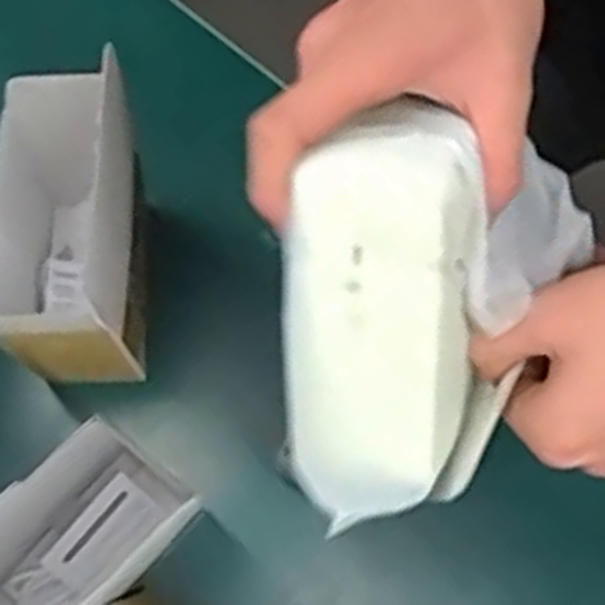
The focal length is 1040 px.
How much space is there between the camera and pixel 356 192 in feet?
1.24

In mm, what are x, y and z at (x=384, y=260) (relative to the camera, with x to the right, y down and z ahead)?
(30, -15, 381)

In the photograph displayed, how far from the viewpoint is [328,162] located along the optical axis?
1.235ft

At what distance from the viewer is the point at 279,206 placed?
381 mm

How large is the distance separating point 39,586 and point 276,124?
1.169 ft

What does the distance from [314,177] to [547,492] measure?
1.255ft

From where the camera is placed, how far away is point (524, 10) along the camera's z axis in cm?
41.5

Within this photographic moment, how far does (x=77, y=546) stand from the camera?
23.39 inches

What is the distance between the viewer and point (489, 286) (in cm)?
41.0

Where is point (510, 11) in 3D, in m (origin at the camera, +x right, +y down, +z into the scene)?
(0.081, -0.115, 0.412)

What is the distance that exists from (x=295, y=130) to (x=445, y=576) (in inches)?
15.04

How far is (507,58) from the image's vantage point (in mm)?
408

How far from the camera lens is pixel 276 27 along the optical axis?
158.5 centimetres

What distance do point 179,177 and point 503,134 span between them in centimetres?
32.5

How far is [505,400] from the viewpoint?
0.43m

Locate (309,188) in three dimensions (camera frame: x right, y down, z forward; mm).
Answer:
(2, -41, 378)
